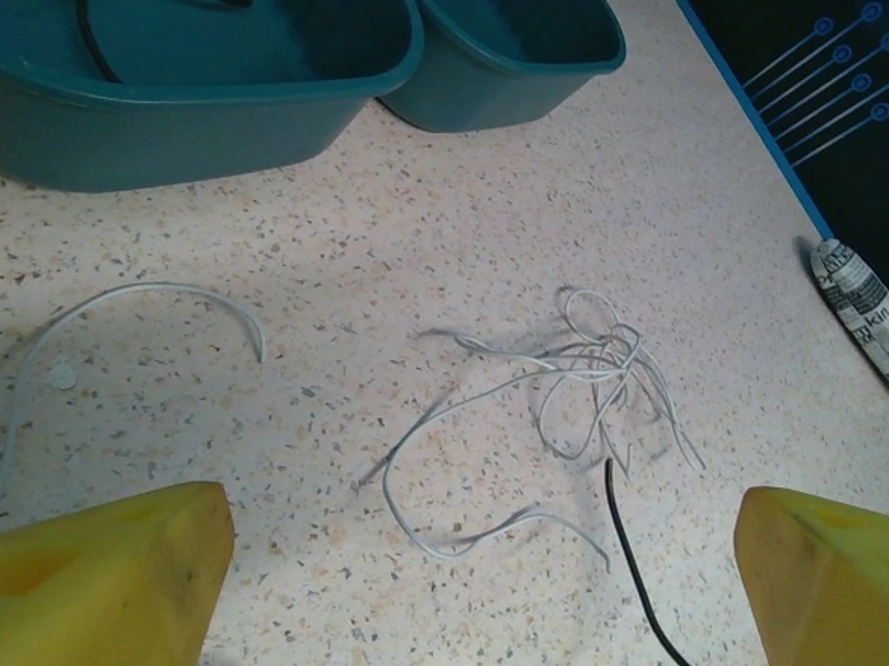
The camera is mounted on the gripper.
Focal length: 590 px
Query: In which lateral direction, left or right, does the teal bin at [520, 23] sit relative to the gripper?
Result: The answer is right.
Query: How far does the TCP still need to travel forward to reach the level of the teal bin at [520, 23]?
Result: About 354 mm along the axis.
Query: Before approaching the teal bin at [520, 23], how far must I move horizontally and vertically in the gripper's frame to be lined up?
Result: The gripper should go 22 mm to the right and 61 mm up.
